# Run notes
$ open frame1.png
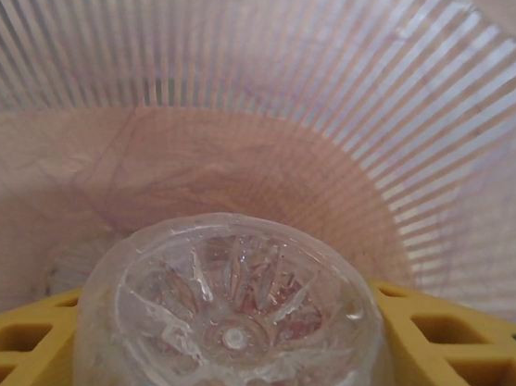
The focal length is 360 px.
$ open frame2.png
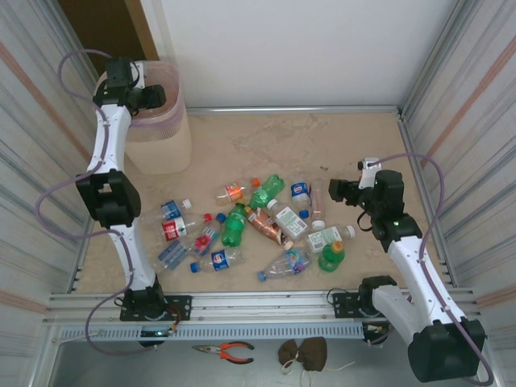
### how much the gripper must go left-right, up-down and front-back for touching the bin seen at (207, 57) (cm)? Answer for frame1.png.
0.7cm to the left, 4.9cm up and 6.9cm forward

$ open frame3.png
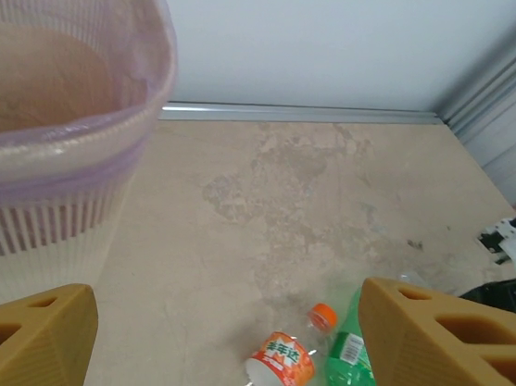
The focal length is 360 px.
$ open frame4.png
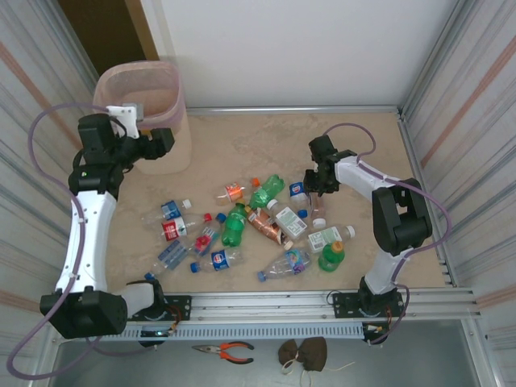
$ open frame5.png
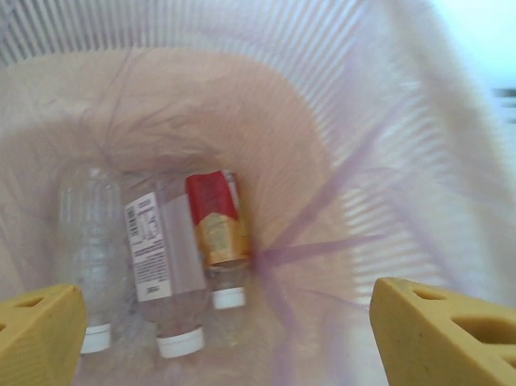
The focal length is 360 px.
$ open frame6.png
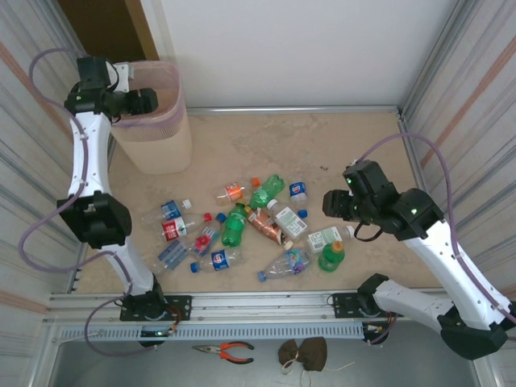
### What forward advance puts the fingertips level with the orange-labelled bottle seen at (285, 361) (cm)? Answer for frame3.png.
approx. 16.3cm

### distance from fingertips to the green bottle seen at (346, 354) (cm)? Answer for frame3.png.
approx. 36.6cm

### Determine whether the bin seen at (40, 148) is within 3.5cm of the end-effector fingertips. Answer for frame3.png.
no

